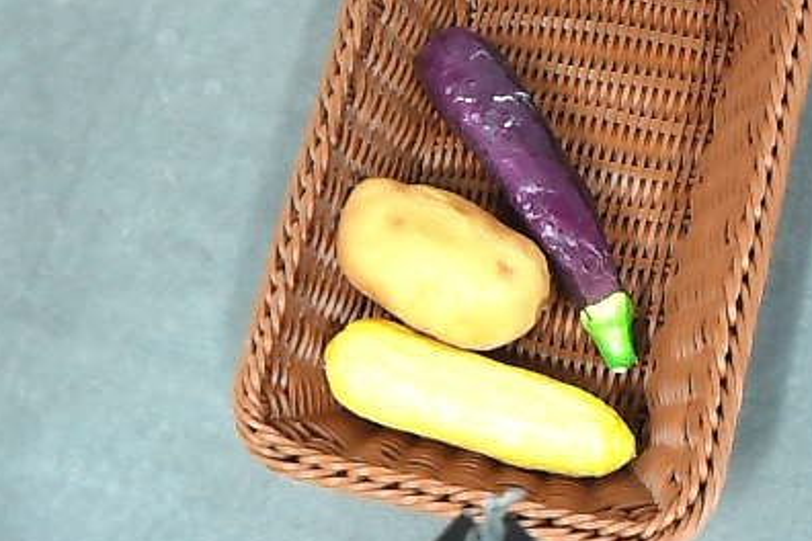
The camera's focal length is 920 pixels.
Which of these two is the bigger thing: the corn cob, the potato? Tell me briefly.
Looks like the corn cob.
Find the distance between the basket and the camera. No need to be exact. Tell me briefly.
0.35 m or so.
I'm wondering whether the potato is less wide than 0.1 m.
Yes
Measured side to side, is the corn cob larger than 0.02 m?
Yes
How much distance separates the camera from the tabletop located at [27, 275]? No need to be exact. Tell me briefly.
Around 0.46 m.
Quick one: depth of the corn cob? No need to be exact. Tell me briefly.
Around 0.37 m.
